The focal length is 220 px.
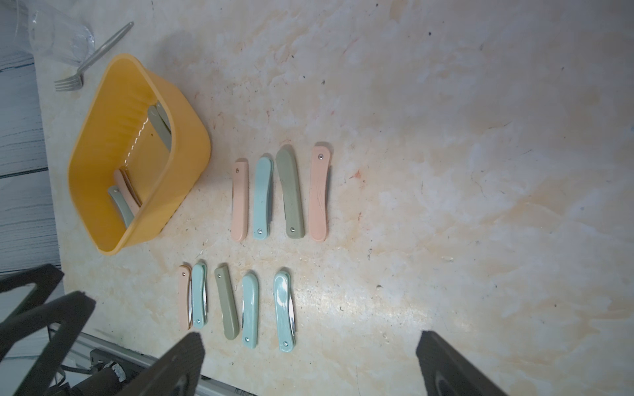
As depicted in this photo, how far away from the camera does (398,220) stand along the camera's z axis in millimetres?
225

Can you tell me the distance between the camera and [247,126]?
28.7 centimetres

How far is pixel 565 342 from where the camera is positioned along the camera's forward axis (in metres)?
0.183

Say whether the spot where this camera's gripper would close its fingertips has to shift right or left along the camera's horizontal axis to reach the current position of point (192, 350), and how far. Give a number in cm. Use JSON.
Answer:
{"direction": "left", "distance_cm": 4.7}

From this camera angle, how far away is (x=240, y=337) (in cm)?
32.0

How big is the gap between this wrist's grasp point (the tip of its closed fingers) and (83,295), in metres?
0.151

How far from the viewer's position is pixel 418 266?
0.725 feet

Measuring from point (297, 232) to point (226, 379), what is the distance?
0.257 meters

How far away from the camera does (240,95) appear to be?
0.287m

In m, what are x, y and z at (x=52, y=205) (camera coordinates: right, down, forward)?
(-0.610, -0.011, 0.518)

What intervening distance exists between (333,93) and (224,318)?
312 millimetres

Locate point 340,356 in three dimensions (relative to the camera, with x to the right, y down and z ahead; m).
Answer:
(0.032, 0.161, 0.262)

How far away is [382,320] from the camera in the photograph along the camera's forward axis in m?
0.239

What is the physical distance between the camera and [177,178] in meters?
0.279

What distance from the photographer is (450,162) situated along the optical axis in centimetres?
20.4

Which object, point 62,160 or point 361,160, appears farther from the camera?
point 62,160

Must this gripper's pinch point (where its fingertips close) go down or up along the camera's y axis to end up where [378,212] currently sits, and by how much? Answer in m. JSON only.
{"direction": "up", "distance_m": 0.048}

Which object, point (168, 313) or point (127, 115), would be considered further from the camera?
point (168, 313)

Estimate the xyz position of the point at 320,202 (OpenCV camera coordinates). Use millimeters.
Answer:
(9, -7, 247)

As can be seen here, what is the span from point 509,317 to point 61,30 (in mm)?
703

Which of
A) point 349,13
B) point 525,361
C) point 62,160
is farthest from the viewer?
point 62,160

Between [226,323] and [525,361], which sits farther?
[226,323]

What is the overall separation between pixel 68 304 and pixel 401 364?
27.9 cm

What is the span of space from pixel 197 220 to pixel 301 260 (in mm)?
178

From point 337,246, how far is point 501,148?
0.563ft

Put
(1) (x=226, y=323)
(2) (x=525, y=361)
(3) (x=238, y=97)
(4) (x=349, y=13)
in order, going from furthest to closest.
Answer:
1. (1) (x=226, y=323)
2. (3) (x=238, y=97)
3. (4) (x=349, y=13)
4. (2) (x=525, y=361)

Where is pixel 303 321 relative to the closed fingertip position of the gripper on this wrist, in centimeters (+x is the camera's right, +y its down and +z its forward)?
(-1.3, 8.1, 18.3)
